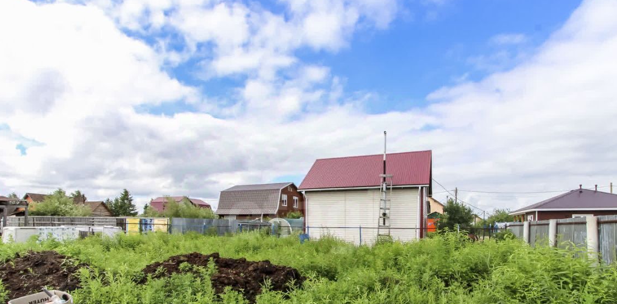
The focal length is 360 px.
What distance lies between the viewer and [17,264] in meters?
5.82

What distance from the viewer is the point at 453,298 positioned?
4824mm

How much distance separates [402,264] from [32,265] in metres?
6.29

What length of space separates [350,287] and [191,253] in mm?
2951

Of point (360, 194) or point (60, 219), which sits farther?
point (60, 219)

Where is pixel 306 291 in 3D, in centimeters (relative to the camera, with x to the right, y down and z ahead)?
(-2, 179, 452)

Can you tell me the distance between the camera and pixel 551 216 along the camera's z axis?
2272 cm

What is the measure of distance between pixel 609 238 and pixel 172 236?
511 inches

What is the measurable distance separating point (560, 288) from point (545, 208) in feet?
71.9

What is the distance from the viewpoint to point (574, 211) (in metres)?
22.0

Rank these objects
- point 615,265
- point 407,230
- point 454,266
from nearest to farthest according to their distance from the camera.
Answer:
1. point 615,265
2. point 454,266
3. point 407,230

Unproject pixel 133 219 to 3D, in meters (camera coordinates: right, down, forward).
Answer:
(-11.13, 4.31, 22.47)

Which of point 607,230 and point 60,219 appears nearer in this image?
point 607,230

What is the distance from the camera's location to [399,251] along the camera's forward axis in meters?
7.73

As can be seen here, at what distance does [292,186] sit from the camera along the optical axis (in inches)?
1586

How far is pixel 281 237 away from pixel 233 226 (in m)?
6.53

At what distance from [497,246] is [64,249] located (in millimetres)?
8416

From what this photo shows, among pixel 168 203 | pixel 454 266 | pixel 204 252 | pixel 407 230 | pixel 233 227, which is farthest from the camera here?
pixel 168 203

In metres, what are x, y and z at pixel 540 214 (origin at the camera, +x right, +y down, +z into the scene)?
(15.05, 4.06, 23.24)

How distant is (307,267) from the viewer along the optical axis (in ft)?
21.3

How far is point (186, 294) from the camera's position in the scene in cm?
415

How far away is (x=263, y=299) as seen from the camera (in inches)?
161

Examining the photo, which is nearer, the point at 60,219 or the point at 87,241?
the point at 87,241
